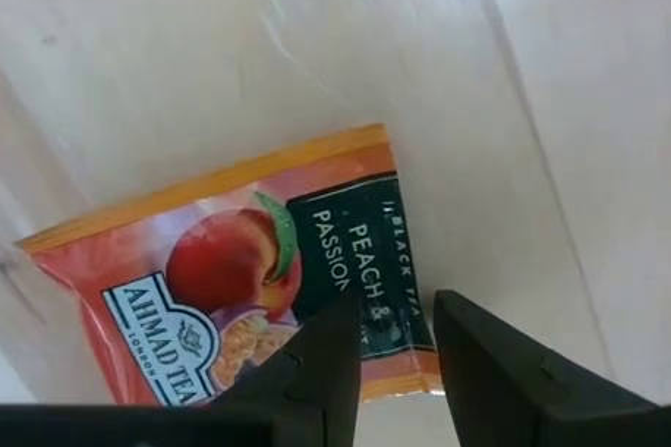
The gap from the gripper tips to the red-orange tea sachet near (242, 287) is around 0.035m.
